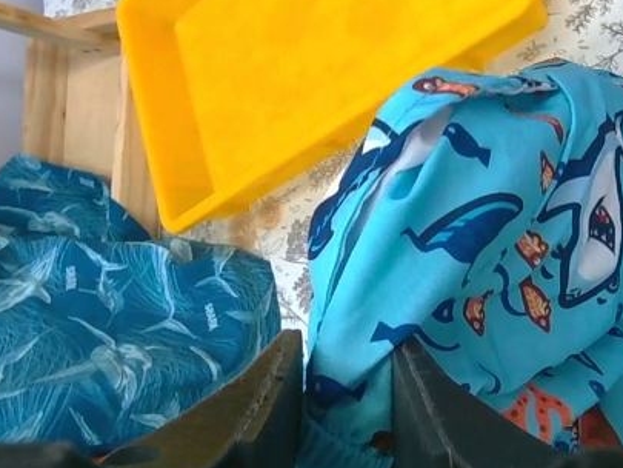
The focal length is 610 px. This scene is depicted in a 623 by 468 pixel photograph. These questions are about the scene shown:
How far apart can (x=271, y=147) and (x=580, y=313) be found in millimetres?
400

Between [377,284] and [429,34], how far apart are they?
358 mm

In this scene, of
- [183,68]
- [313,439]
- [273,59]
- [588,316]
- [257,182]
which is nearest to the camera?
[313,439]

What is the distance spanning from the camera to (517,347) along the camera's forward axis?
0.169 metres

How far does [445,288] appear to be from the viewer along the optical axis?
13.3 centimetres

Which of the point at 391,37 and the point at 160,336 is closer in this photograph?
the point at 391,37

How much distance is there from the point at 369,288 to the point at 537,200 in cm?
5.7

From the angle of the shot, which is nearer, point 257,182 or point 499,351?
point 499,351

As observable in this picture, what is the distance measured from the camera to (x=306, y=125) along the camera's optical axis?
52.6cm

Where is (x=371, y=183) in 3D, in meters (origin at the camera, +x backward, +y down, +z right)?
(-0.143, -0.012, 0.014)

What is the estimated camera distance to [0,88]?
0.854 metres

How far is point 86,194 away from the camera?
2.362 feet

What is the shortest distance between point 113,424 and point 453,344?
0.372m

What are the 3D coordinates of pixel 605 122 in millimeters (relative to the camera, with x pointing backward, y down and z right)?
(-192, -36, 96)

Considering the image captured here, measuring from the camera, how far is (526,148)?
0.154 meters

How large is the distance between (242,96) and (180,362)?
0.254m

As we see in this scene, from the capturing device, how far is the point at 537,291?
0.175 m

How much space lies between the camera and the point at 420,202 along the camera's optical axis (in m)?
0.136

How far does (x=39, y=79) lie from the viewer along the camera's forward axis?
78.1cm

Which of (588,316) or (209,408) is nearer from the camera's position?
(209,408)

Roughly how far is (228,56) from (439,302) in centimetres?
51.0

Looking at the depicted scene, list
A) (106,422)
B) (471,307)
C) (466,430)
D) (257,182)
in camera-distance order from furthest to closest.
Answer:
(257,182)
(106,422)
(471,307)
(466,430)

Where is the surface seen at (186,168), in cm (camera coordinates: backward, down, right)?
(-59.2, -6.2, -11.8)
